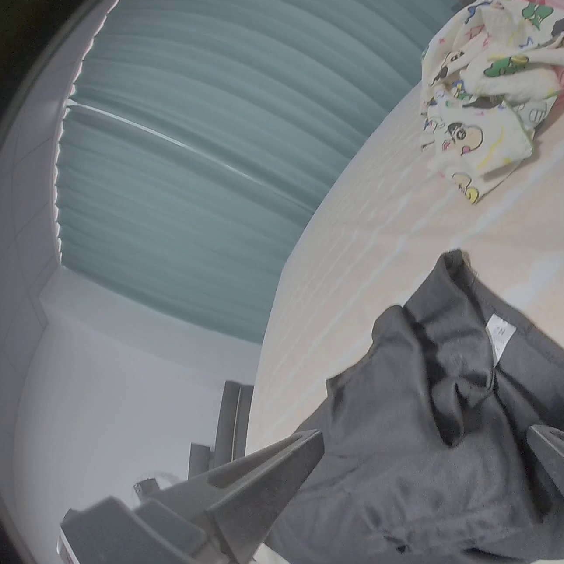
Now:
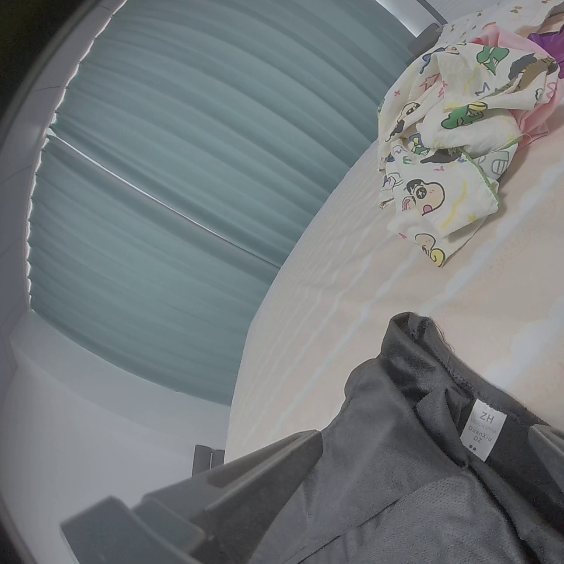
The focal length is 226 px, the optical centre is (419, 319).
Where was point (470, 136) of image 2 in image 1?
[510, 85]
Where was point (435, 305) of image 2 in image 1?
[465, 236]
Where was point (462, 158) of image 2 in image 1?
[502, 105]
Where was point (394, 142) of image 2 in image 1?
[437, 87]
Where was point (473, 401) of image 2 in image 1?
[489, 318]
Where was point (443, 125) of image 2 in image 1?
[486, 74]
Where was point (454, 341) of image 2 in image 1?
[479, 267]
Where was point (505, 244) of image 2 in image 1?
[534, 186]
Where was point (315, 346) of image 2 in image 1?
[351, 277]
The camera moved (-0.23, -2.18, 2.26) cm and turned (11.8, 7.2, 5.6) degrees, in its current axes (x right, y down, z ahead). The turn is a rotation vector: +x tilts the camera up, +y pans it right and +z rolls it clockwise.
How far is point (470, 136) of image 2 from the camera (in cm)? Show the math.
Same point in image 1: (510, 85)
Lens distortion: too large to triangulate
Depth ≈ 15.7 cm
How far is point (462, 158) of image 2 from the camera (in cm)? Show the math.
Same point in image 1: (502, 105)
Lens distortion: too large to triangulate
Depth ≈ 17.2 cm
